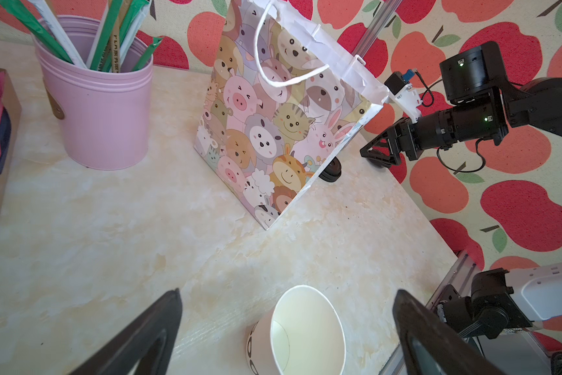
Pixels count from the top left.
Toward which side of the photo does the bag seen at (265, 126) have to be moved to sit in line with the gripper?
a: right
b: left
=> a
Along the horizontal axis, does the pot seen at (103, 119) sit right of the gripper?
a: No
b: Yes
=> a
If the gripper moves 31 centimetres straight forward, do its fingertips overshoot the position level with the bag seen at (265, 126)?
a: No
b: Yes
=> b
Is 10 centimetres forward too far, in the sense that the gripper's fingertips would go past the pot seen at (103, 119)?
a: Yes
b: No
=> b
